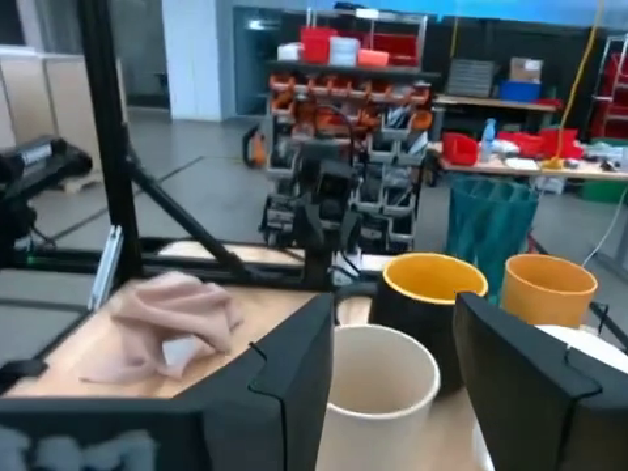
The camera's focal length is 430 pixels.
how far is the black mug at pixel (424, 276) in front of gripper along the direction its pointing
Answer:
Approximately 24.2cm.
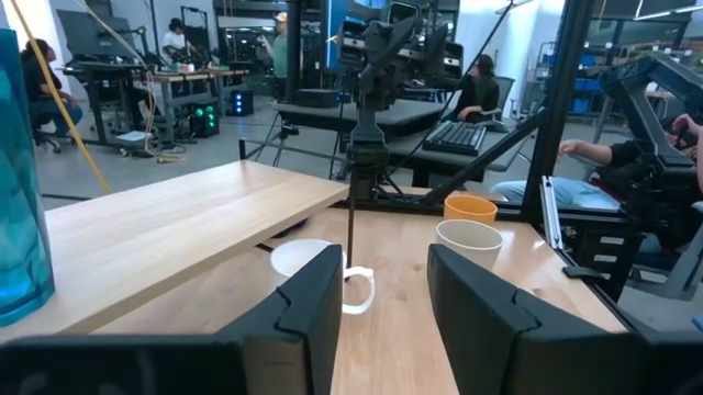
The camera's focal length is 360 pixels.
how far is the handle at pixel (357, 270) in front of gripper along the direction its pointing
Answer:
Approximately 26.0cm.
